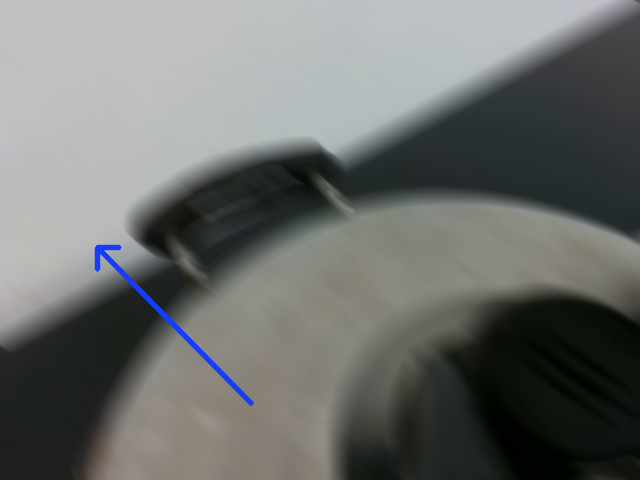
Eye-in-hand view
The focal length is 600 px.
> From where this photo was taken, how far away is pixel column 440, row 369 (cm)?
10.2
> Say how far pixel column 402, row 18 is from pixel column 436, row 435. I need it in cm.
38.5
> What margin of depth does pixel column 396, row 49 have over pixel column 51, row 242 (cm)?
6.9
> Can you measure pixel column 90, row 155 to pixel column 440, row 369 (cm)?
29.4
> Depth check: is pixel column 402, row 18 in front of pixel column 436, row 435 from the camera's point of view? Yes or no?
No
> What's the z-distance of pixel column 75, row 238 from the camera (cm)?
37.4
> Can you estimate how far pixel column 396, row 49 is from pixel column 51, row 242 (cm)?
26.7
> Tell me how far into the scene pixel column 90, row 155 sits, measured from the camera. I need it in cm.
34.5
